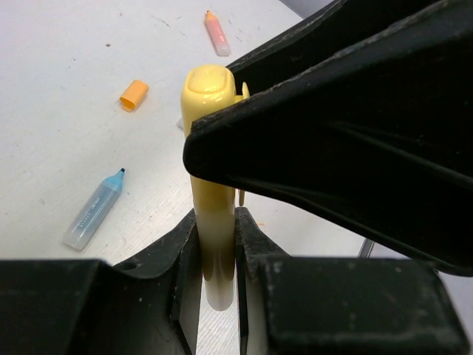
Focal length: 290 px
Physically, the blue pen is about 10.1cm in length.
Going straight from the blue pen near (99, 205) to the yellow highlighter near (209, 92) covers 28.6cm.
For the blue pen, the width is 2.5cm.
